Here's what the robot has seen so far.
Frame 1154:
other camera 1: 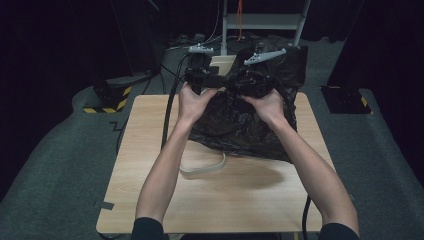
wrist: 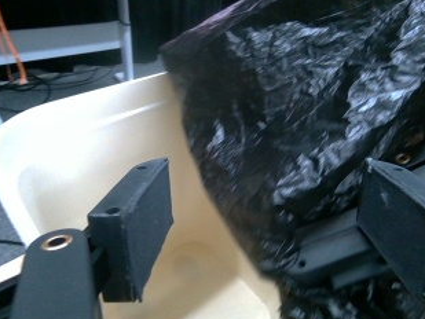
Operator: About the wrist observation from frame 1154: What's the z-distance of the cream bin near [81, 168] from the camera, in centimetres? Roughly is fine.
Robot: 19 cm.
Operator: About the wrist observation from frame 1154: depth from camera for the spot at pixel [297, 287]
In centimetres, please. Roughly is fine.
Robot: 10 cm.
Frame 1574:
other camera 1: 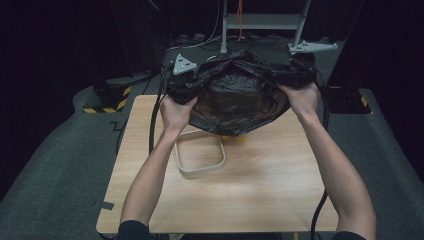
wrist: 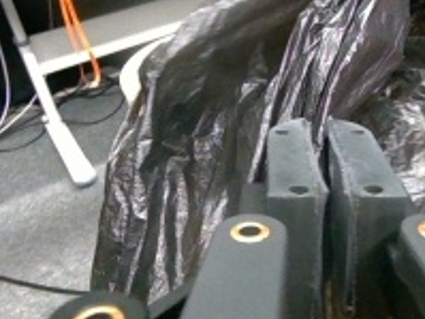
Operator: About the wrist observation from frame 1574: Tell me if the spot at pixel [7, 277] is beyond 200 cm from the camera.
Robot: No.
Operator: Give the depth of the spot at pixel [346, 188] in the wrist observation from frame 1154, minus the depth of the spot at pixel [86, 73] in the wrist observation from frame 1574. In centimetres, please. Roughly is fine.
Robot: -201 cm.
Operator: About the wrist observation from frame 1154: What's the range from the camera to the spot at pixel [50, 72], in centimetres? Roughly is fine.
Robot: 191 cm.
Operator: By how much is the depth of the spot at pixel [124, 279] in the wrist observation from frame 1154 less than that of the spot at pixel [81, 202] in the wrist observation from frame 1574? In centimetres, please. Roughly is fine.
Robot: 147 cm.
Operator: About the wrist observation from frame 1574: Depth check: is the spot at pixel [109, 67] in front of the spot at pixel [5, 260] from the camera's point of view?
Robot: No.
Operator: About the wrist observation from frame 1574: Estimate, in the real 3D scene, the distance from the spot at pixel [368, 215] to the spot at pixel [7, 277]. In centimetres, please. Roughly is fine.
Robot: 143 cm.
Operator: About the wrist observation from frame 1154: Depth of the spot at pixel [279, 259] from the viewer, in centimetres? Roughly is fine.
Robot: 11 cm.
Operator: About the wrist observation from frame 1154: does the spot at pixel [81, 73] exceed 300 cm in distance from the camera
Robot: No.
